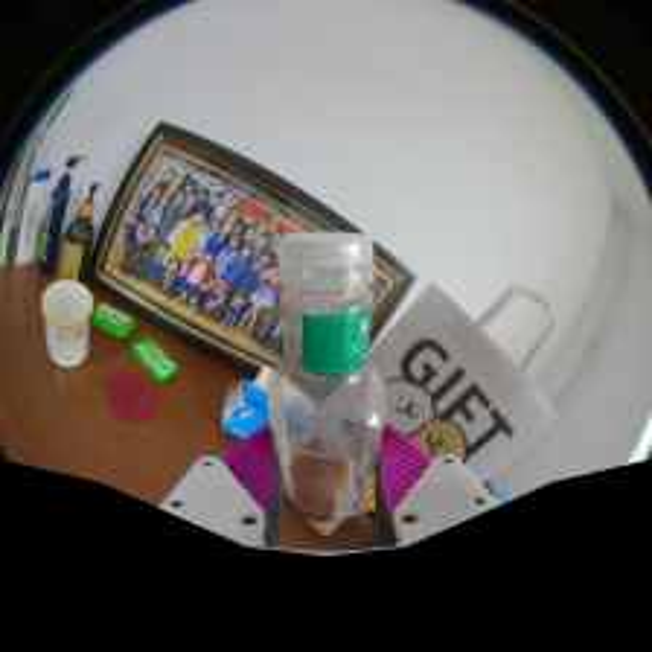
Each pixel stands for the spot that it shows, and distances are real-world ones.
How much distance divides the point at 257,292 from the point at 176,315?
16.3 centimetres

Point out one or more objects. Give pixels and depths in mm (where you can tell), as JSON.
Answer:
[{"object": "wooden table", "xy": [74, 408]}, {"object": "white bag", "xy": [467, 394], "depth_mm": 317}]

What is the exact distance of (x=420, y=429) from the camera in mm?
347

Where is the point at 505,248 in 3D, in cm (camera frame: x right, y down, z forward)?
(51.0, -21.8, 57.4)

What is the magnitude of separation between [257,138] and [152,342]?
1.336 ft

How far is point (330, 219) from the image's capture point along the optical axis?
1.362ft

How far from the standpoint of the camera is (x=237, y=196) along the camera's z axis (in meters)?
0.38

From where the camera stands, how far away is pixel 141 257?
0.35m

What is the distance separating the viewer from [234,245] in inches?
15.81

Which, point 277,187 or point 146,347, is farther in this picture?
point 277,187

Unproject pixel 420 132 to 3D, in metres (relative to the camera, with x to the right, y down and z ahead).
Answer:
(0.201, -0.416, 0.401)

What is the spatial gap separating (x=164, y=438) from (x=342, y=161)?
54.8 centimetres

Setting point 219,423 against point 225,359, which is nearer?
point 219,423

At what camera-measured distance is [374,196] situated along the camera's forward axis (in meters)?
0.46

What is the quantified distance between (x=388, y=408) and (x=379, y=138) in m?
0.51

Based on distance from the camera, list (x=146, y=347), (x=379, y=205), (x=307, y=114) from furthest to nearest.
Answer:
(x=379, y=205)
(x=307, y=114)
(x=146, y=347)

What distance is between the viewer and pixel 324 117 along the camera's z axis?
1.196 ft

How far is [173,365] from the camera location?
13.61 inches
